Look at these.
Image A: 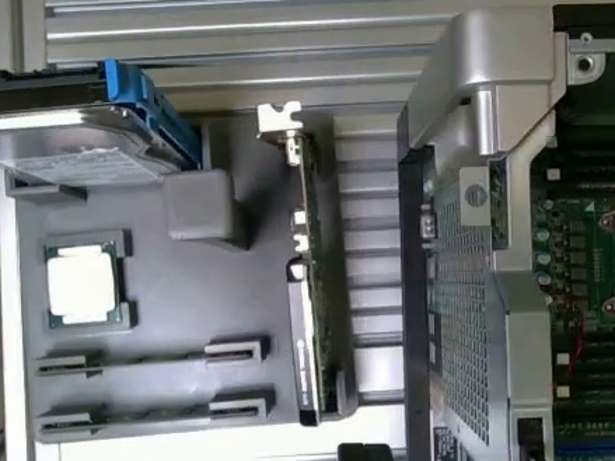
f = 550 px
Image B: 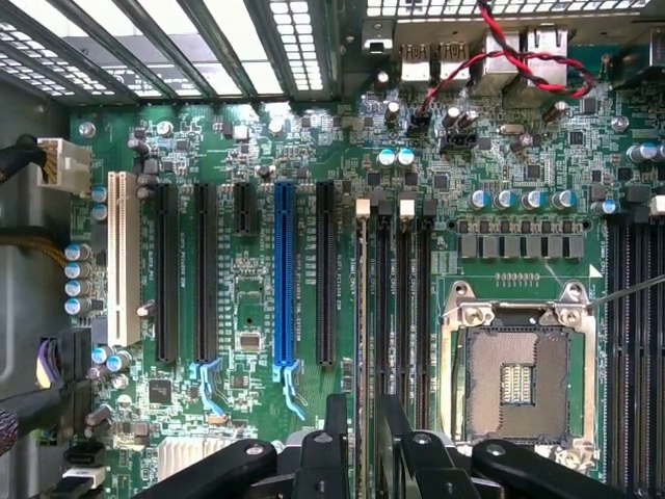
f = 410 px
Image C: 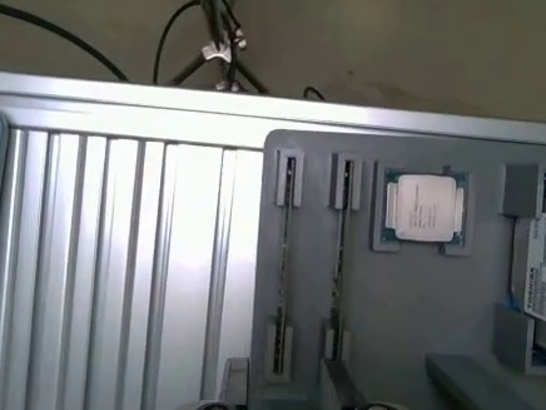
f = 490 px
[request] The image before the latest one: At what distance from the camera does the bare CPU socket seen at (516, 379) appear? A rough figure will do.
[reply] ~202 mm
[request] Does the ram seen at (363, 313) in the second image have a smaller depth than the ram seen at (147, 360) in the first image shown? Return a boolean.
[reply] true
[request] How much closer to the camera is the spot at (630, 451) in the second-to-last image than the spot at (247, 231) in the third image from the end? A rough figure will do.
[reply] 162 mm
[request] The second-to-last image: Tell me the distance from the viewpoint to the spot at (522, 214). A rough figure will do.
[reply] ~203 mm
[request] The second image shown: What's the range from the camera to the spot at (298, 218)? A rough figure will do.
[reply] ~209 mm
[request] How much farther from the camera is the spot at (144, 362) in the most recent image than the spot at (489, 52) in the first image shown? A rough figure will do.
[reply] 123 mm
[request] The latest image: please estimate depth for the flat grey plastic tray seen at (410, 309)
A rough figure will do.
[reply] ~336 mm
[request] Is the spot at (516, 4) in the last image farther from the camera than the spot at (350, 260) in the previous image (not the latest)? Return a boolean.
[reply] true
